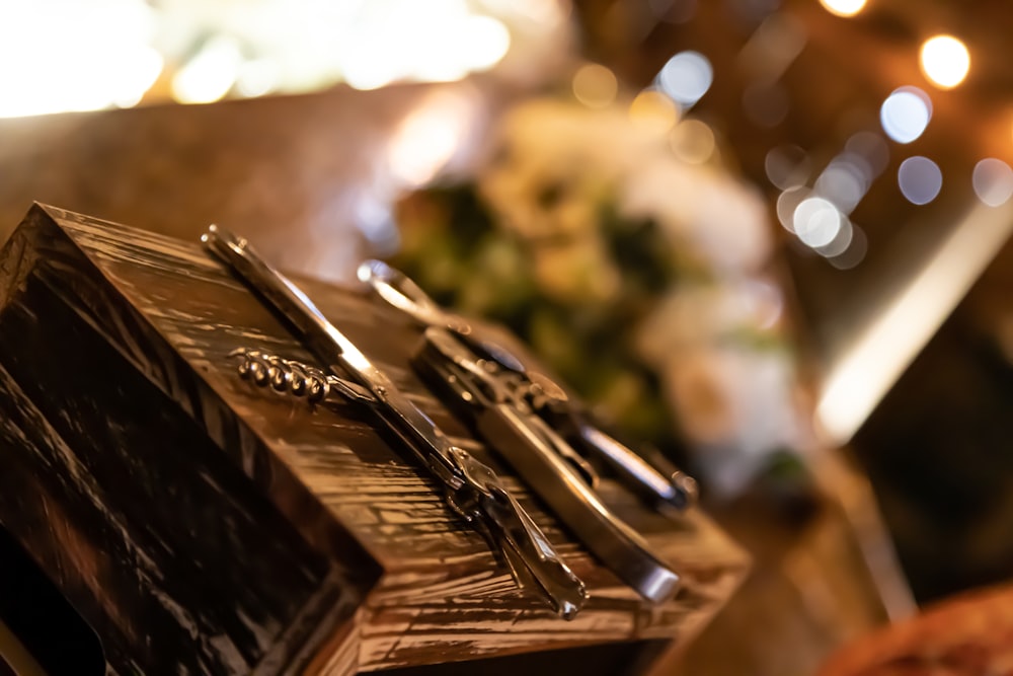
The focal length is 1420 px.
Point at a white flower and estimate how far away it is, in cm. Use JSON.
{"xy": [701, 212], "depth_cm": 80.5}
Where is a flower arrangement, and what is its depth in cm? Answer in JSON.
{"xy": [623, 279], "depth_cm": 79.9}
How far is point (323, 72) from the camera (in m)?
0.875
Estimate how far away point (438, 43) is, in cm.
101.8
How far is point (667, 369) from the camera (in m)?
0.801
